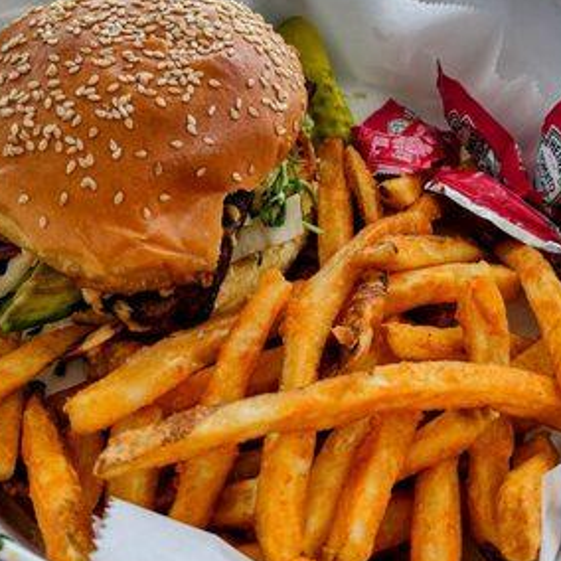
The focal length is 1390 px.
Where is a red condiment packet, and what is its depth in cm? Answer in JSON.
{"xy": [510, 216], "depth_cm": 44.1}
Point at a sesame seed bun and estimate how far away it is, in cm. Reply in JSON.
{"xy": [125, 129], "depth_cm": 40.9}
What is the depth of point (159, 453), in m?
0.36
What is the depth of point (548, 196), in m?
0.46
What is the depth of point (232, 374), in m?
0.39
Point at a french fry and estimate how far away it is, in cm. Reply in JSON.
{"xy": [338, 409], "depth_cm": 37.0}
